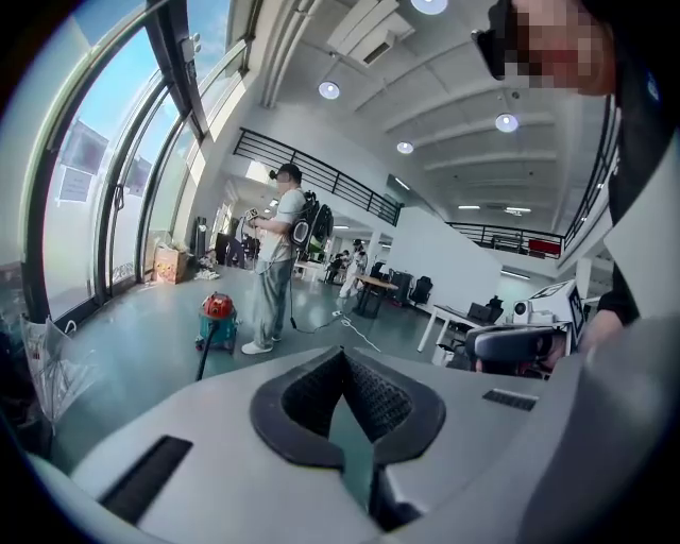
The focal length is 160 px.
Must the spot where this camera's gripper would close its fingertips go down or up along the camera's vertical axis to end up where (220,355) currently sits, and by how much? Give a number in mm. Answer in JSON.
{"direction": "down", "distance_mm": 666}

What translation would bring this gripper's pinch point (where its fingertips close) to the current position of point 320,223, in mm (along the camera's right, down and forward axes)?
(-159, -413, 1104)

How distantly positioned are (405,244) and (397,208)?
1.847m

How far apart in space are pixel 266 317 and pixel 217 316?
0.399 meters

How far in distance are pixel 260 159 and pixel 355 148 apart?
322.6 centimetres

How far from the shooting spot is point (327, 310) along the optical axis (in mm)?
2955

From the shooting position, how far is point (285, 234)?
1182 mm

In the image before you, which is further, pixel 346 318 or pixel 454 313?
pixel 346 318

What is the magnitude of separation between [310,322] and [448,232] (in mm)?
4811

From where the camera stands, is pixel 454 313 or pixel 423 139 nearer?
pixel 454 313

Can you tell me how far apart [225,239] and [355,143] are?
545.0 cm

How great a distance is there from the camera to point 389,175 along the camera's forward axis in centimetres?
647.1

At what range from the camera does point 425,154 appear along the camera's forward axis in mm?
5372

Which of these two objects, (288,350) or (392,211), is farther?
(392,211)

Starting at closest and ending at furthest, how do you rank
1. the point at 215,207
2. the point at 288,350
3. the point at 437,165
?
the point at 288,350, the point at 215,207, the point at 437,165

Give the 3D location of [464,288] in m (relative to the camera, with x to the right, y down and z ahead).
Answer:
(3.511, 0.521, 3.847)

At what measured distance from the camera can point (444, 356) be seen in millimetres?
1748

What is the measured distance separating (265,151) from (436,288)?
20.647 feet

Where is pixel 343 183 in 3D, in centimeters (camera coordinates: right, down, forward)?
(12.8, -290.7, 499.9)

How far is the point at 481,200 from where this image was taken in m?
6.208

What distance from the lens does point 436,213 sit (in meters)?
8.079

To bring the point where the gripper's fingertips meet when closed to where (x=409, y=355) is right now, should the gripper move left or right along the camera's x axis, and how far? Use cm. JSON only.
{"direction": "right", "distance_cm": 95.9}

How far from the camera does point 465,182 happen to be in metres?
5.730

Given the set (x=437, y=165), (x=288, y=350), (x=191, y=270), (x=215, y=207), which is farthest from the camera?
(x=437, y=165)

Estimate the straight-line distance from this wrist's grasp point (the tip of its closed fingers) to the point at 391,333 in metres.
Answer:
2.890

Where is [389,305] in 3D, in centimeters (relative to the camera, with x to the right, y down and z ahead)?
(150.1, 107.9, 470.0)

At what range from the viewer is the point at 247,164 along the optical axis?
11.011 feet
